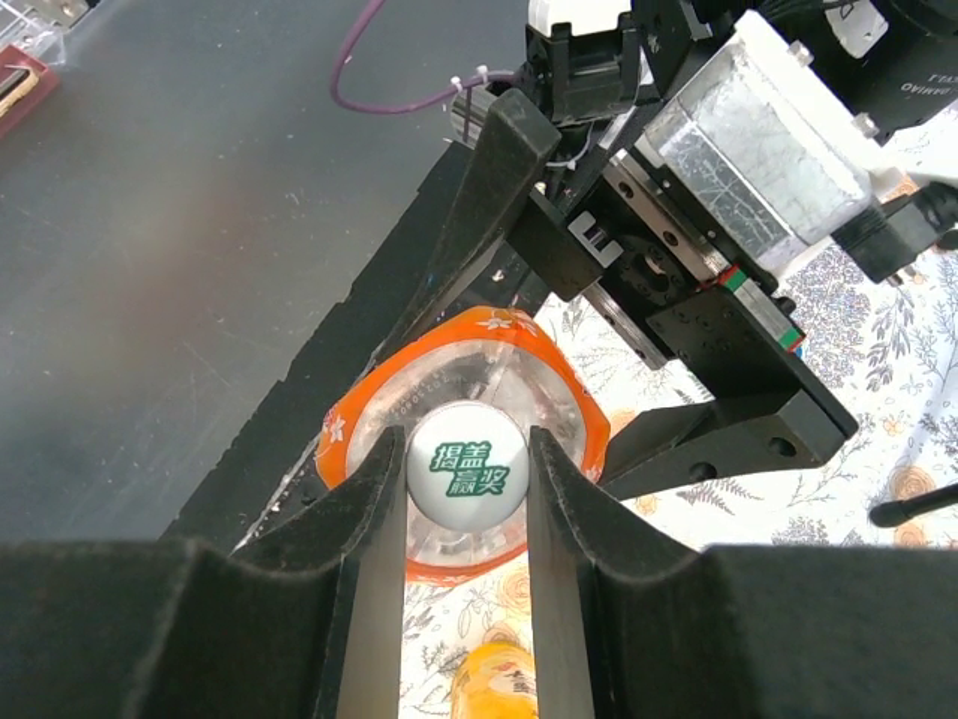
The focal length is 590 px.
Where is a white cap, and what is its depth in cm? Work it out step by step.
Pixel: (467, 456)
Endpoints: (467, 402), (467, 531)
Span in pixels = 531 − 402 = 129 px
Real span ≈ 2.9 cm
Depth = focal length × real span / span in pixels = 590 × 2.9 / 129 = 13.3 cm
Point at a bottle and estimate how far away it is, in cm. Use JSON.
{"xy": [484, 378], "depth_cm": 17.8}
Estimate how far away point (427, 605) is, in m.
0.433
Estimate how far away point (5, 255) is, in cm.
49.7
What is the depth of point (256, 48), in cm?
56.6
